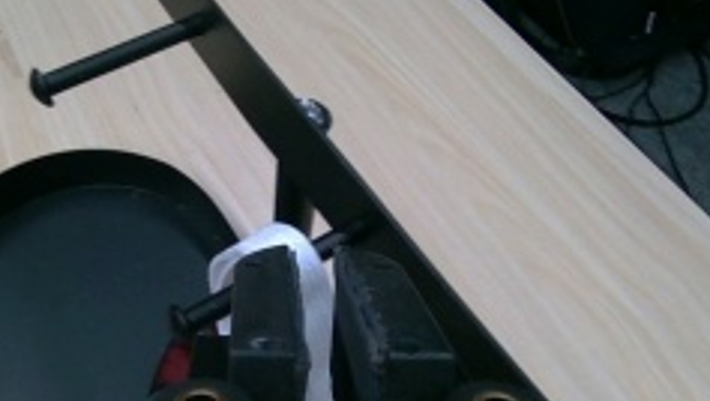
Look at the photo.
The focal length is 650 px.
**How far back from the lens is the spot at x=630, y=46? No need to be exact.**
152 cm.

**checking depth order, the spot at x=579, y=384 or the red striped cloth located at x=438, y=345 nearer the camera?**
Not in view.

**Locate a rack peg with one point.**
x=205, y=312

